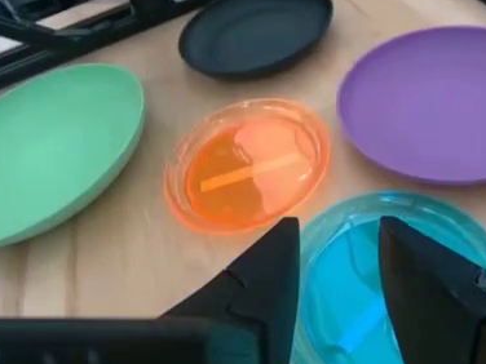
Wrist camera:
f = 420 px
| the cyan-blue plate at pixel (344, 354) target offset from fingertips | 1.9 centimeters to the right, 15.5 centimeters down, 11.0 centimeters forward |
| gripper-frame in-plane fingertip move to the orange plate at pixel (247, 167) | 5.8 centimeters to the left, 8.8 centimeters down |
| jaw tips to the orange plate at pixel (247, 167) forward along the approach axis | 26.8 centimeters |
